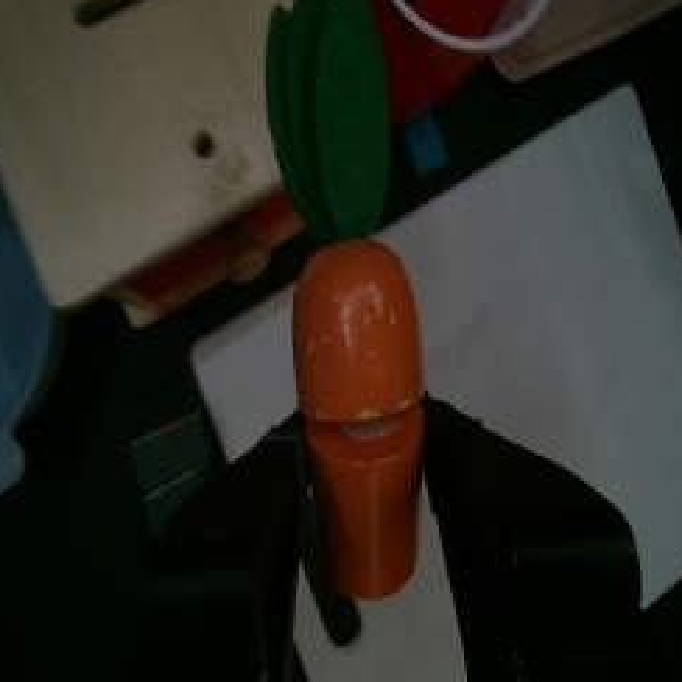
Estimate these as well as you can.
1. Checking: how far is the spot at (588, 540) from my camera right now, in inches? Reply in plain English.
From where the picture was taken, the spot at (588, 540) is about 2.8 inches away.
2. I need the actual distance from the spot at (76, 482) to the spot at (96, 462), not the on-screen one. I need it in inches. Reply in plain English.
distance from the spot at (76, 482) to the spot at (96, 462) is roughly 0.6 inches
3. Could you tell me how far apart the spot at (51, 493) and the spot at (65, 521) really are, in inches? Reply in plain English.
The distance from the spot at (51, 493) to the spot at (65, 521) is 0.6 inches.
